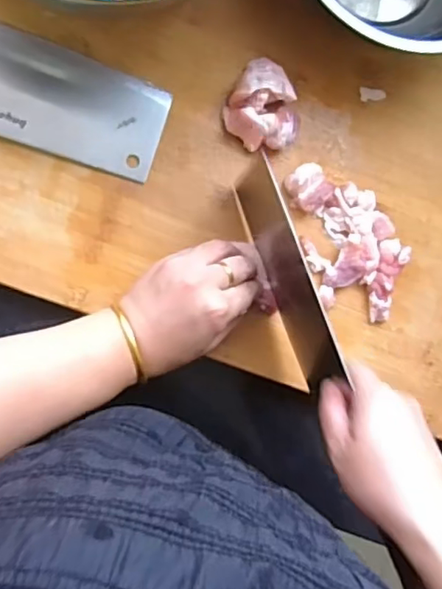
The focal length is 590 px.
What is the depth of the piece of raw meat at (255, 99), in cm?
46.4
